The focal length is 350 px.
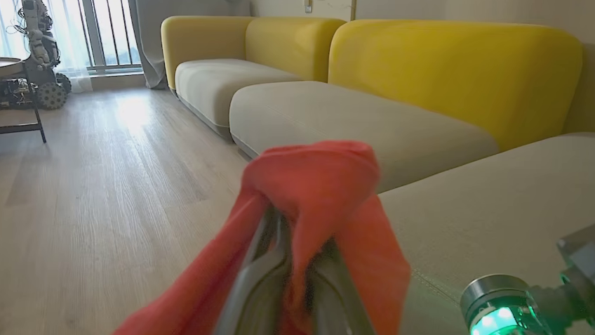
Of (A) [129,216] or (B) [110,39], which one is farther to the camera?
(B) [110,39]

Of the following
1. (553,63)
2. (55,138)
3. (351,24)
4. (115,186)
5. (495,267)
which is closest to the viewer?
(495,267)

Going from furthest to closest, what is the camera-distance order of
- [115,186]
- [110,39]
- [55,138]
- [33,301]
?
[110,39], [55,138], [115,186], [33,301]

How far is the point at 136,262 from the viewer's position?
1.027 meters

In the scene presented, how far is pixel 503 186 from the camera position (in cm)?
68.1

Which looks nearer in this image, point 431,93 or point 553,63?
point 553,63

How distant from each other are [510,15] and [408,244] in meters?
1.247

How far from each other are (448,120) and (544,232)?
702 mm

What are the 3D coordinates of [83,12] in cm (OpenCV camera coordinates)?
(-203.2, -146.9, 322.3)

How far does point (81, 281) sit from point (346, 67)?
1.452 meters

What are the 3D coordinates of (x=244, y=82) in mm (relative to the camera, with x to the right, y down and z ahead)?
(-288, -458, 1855)

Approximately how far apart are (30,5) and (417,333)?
3355 mm

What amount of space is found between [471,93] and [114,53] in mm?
3465

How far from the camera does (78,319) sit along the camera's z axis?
0.828 metres

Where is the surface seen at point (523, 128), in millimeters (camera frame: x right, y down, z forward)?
(738, -127, 1100)

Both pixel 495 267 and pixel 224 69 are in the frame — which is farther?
pixel 224 69

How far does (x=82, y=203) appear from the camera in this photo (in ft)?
4.434

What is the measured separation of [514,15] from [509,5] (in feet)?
0.158

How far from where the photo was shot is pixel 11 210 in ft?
4.267

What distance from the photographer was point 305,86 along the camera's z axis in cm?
165.1

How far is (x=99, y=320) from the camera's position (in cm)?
82.8

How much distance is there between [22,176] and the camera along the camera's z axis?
1564 mm

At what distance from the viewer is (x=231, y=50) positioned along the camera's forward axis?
9.381ft
